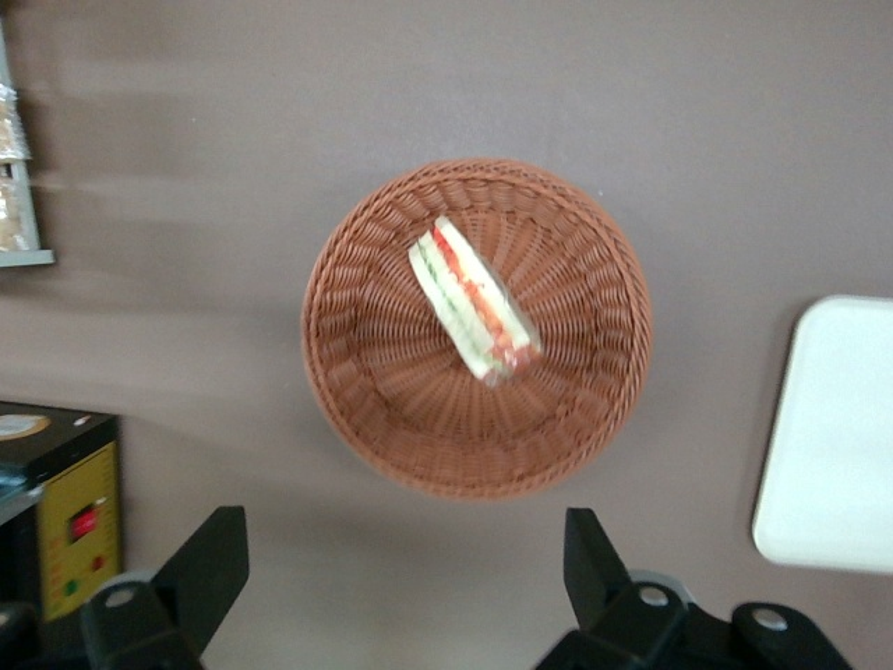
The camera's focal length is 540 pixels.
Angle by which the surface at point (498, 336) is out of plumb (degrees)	57
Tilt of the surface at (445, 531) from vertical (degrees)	90
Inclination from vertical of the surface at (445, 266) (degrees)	39
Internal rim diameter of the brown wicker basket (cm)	27.5
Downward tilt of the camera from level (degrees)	78
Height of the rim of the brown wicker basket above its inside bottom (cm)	4.5
